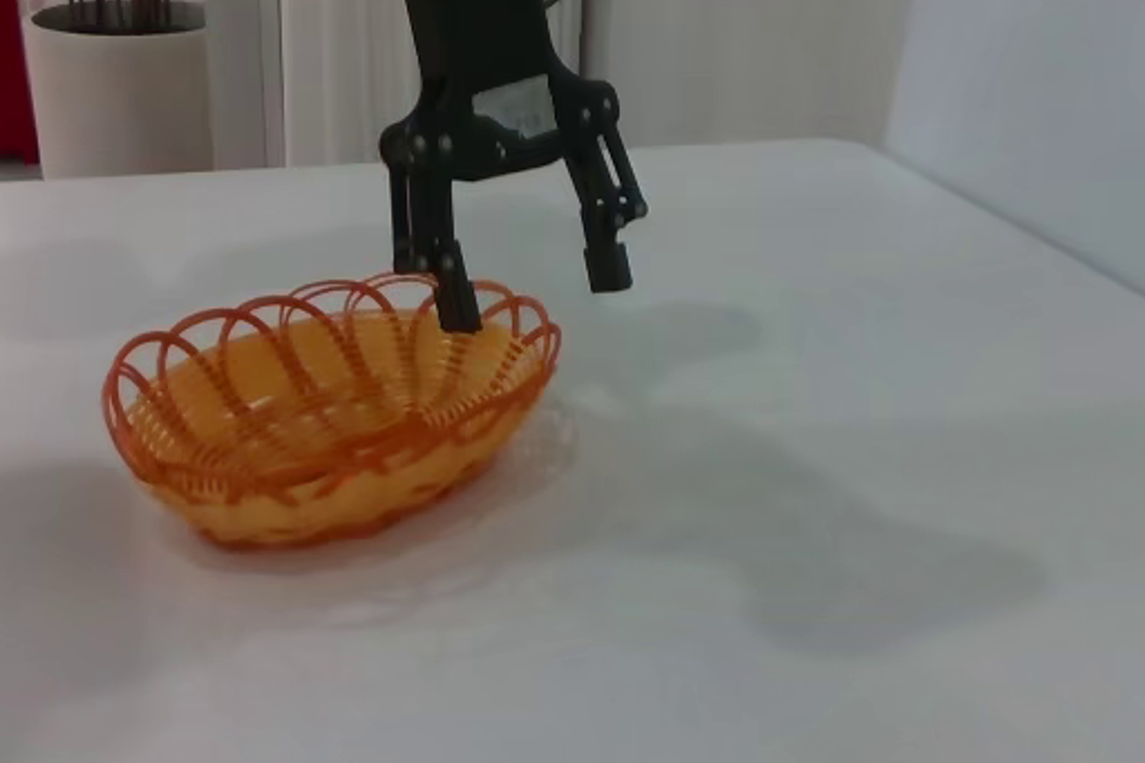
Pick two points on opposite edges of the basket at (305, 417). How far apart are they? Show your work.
Real size ~ 15.9 cm
Opposite edges: (126, 462), (557, 354)
Apparent size = sqrt((557 - 126)**2 + (462 - 354)**2) = 444 px
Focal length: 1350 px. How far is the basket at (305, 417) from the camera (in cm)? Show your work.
Depth = focal length * real size / apparent size = 1350 * 15.9 / 444 = 48.3 cm
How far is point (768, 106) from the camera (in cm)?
132.7
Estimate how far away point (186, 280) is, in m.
0.67
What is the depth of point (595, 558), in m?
0.45
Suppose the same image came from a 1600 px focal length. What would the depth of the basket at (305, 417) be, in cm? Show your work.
Depth = focal length * real size / apparent size = 1600 * 15.9 / 444 = 57.3 cm
